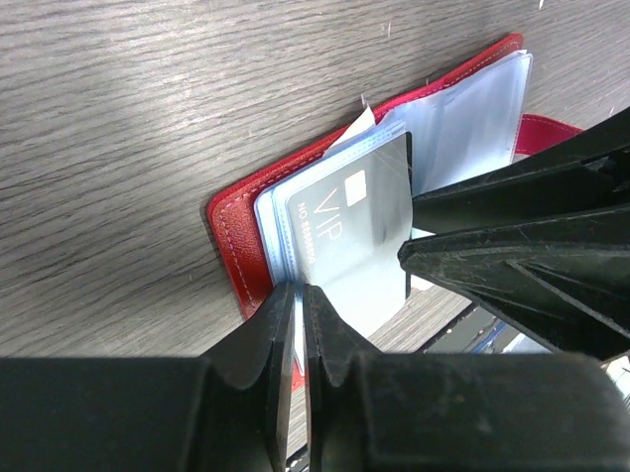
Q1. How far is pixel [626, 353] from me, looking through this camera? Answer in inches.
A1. 5.7 inches

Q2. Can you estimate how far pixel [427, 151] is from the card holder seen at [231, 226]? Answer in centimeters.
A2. 8.6 centimeters

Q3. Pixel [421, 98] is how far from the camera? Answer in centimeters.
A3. 15.5 centimeters

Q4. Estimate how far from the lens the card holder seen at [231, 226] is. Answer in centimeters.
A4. 12.4 centimeters

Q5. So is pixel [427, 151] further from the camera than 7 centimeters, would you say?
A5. yes

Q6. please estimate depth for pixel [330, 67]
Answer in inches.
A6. 5.0 inches

